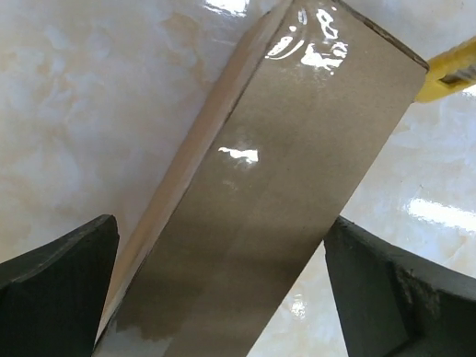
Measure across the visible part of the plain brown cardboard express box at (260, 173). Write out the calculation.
Actual span ≈ 12.5 cm
Opposite edges: (154, 339), (361, 17)
Apparent span = √((361 - 154)² + (339 - 17)²) = 383 px
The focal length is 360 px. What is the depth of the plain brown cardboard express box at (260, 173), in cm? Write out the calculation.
Depth = focal length × actual span / apparent span = 360 × 12.5 / 383 = 11.7 cm
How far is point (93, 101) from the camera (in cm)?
19.3
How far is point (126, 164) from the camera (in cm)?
20.2
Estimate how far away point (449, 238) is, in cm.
23.7
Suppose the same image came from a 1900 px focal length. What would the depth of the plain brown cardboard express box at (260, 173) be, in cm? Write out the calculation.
Depth = focal length × actual span / apparent span = 1900 × 12.5 / 383 = 62.0 cm
